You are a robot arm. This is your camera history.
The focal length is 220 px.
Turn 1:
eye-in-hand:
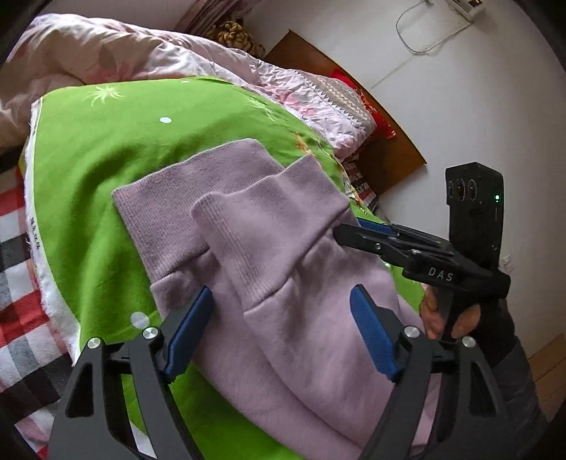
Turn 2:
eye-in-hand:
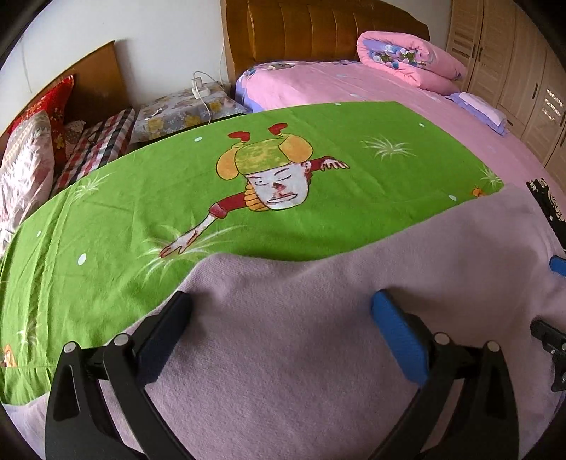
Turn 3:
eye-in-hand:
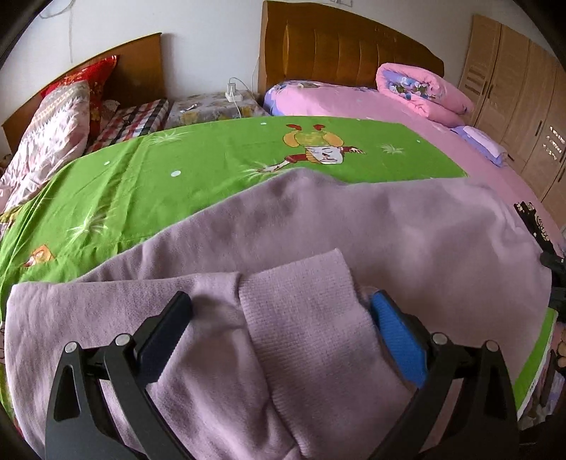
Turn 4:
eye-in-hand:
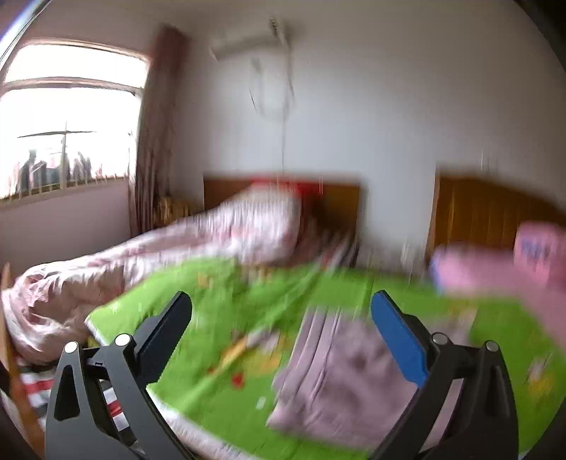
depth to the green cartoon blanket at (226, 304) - 45.4 centimetres.
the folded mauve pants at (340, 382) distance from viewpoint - 21.3 centimetres.
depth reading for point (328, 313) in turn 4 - 35.0 centimetres.
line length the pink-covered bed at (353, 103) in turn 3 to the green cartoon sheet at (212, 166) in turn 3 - 92.6 centimetres.
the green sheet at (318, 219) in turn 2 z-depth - 16.0 centimetres.
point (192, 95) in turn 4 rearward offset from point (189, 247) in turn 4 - 81.5 centimetres.
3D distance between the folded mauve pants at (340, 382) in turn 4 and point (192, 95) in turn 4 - 280.1 centimetres.
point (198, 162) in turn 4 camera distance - 218.4 centimetres.
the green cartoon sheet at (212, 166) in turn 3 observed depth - 24.6 centimetres.
